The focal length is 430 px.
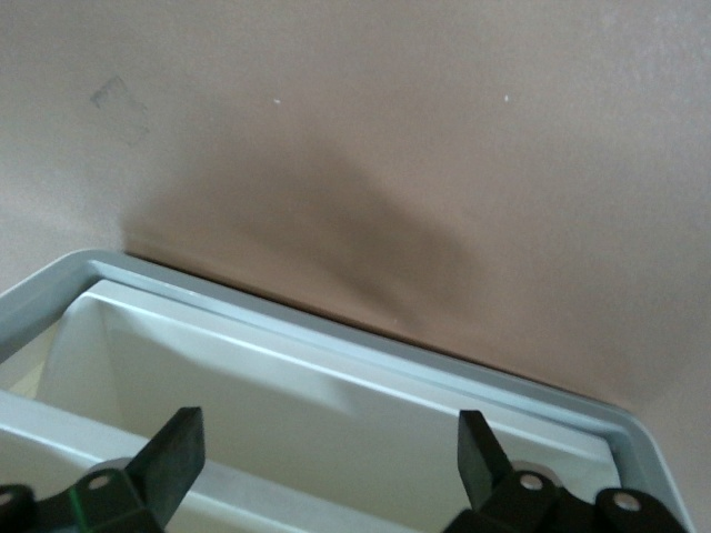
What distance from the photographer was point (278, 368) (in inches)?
7.71

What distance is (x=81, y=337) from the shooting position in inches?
7.87

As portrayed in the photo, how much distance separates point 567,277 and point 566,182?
0.039m

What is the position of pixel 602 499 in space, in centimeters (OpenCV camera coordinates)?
(5.6, 5.3, 9.9)

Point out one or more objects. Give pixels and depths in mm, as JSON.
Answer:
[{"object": "drawer", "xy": [334, 378], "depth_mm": 191}]

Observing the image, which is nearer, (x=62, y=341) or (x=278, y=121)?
(x=278, y=121)

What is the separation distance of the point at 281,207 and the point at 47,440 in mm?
117

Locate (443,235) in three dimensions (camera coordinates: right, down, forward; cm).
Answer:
(3.4, -1.4, 17.1)

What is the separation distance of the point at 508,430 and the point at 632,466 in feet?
0.168

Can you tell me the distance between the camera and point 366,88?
148 millimetres

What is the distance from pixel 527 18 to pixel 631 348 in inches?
5.29

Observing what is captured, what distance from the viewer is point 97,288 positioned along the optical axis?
19.9cm

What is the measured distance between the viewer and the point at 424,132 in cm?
15.1

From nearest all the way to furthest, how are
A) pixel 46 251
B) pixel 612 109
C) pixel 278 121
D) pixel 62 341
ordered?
pixel 612 109 → pixel 278 121 → pixel 62 341 → pixel 46 251

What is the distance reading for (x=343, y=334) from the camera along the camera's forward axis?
20.0cm

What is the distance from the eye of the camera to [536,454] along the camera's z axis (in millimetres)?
183

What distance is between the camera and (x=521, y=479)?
10.8 cm
